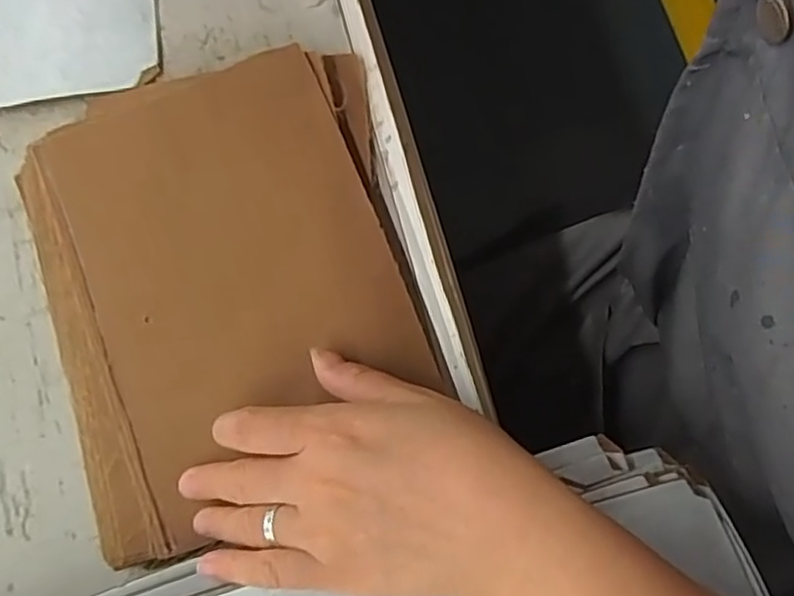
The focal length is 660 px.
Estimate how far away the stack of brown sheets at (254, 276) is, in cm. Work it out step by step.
Opposite edges: (82, 118), (200, 548)
True span: about 20.7 cm
Span in the image = sqrt((200 - 82)^2 + (548 - 118)^2) = 446 px
Depth = focal length * true span / span in the image = 660 * 20.7 / 446 = 30.6 cm
